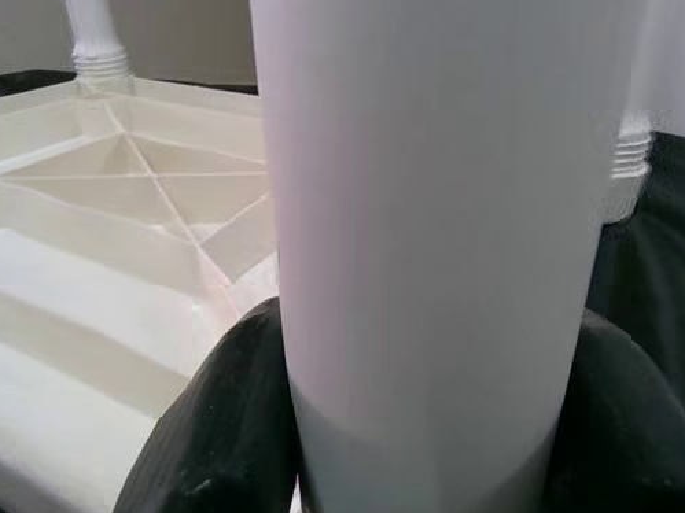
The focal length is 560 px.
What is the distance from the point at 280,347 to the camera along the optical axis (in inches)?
2.77

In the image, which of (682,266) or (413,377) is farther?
(682,266)

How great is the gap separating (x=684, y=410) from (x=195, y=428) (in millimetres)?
53

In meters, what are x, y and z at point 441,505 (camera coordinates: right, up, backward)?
(0.011, -0.029, -0.063)

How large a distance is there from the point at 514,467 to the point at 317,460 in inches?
0.92

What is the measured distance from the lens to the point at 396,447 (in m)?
0.060

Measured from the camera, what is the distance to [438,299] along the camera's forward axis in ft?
0.176

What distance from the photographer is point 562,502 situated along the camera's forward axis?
65 mm

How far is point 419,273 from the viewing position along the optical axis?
0.175 ft

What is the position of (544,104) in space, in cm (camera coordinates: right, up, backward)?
(1.8, 1.4, -5.0)

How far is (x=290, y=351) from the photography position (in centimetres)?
6.6

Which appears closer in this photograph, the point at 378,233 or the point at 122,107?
the point at 378,233

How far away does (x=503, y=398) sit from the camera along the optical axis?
57mm

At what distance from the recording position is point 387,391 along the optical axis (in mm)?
58

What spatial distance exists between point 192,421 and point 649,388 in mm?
51

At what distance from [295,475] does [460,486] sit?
0.072 ft

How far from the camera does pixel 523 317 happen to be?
2.17 inches

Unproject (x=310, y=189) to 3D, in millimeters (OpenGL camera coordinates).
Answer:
(-3, 7, -56)

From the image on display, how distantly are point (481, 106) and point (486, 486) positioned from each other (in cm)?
4.2
